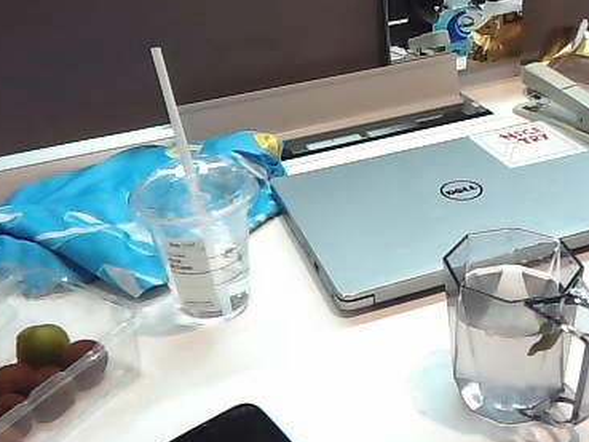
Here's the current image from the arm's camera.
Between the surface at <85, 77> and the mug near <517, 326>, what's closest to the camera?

The mug near <517, 326>, it seems.

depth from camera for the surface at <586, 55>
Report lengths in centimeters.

Roughly 85.9 centimeters.

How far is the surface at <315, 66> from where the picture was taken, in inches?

36.3 inches from the camera.

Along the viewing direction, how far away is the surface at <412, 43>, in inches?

Somewhere near 36.9 inches.

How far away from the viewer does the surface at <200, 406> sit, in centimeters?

Maybe 50.4 centimeters.

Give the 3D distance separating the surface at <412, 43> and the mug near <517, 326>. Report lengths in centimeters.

I'd say 60.9 centimeters.

